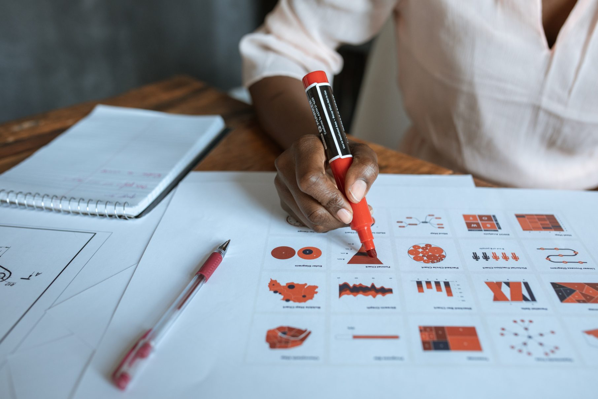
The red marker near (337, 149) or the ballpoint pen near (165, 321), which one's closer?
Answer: The ballpoint pen.
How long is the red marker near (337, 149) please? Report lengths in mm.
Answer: 138 millimetres.
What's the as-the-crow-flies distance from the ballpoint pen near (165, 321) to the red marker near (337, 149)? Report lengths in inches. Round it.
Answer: 6 inches.
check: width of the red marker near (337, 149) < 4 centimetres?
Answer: Yes.
